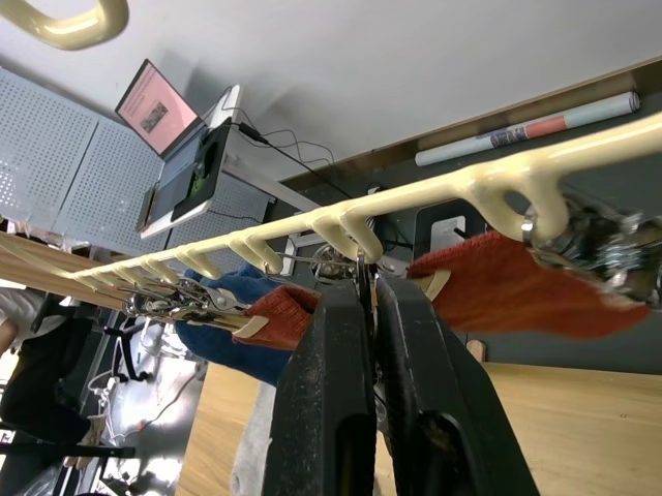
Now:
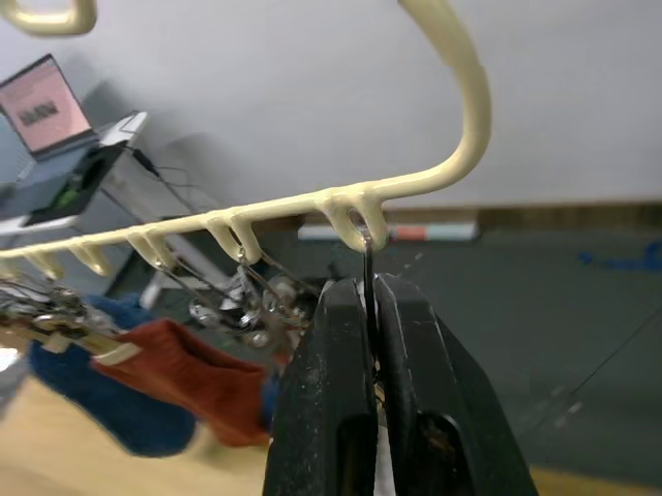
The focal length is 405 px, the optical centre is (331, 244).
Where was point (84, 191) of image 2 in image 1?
[208, 176]
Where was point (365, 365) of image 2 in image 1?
on the gripper
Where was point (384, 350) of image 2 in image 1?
on the gripper
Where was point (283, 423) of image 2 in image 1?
on the gripper
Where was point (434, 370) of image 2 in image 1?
on the gripper
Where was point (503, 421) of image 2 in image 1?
on the gripper
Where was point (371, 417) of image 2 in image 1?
on the gripper
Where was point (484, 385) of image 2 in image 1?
on the gripper
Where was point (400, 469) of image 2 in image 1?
on the gripper
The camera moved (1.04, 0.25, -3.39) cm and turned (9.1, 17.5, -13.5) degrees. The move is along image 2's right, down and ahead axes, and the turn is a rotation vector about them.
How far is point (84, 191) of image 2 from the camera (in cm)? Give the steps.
Match in image 1: (208, 176)
Lens distortion: small
With the camera's turn undone = (208, 176) rotated by (-9.1, -17.5, 13.5) degrees = (75, 190)
Shift in x = 75 − 84 = -9 px, too small to triangulate
Depth by eye ≈ 92.2 cm
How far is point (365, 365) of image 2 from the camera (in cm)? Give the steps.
Match in image 1: it moves with the camera, so can't triangulate
Depth by eye ≈ 6.7 cm
